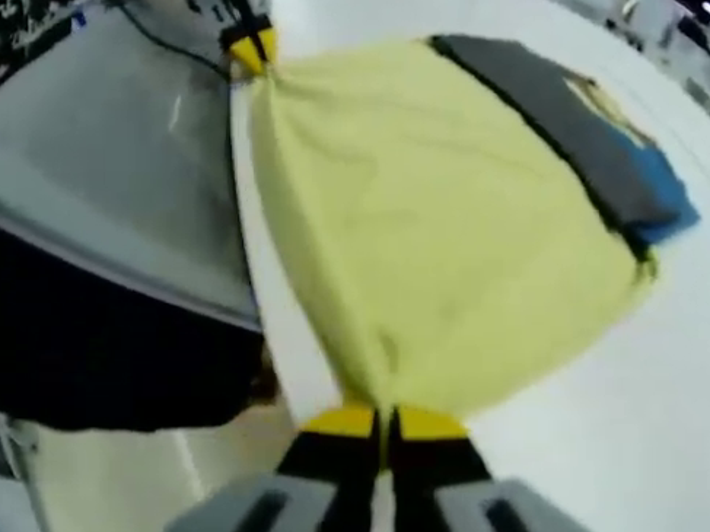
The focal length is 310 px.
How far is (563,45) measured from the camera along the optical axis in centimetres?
34.4

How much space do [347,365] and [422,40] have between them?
1.203 feet

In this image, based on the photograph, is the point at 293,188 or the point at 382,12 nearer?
the point at 293,188

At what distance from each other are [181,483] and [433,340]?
39.43 inches

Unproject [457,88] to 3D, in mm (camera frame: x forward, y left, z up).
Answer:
(232, -89, 161)

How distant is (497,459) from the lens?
100 mm

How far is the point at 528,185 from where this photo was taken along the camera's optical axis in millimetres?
171

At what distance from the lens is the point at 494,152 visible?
0.186 meters

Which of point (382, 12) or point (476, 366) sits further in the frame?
point (382, 12)

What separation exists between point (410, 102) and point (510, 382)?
0.212 meters

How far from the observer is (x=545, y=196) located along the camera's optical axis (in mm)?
166

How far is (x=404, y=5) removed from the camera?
402mm

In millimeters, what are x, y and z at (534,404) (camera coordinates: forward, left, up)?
(110, -79, -63)

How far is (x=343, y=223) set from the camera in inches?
6.15

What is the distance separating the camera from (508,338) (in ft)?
0.407

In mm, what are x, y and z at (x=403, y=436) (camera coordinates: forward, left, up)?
(86, -14, -54)

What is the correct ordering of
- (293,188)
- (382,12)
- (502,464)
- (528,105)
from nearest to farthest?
(502,464)
(293,188)
(528,105)
(382,12)

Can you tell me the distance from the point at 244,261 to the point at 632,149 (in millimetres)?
351

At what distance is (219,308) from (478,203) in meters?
0.151

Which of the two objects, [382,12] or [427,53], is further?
[382,12]

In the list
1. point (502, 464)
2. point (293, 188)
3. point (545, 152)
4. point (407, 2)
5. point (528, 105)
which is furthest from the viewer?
point (407, 2)

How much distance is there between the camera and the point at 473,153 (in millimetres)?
186

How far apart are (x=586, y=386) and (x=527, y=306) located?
54mm
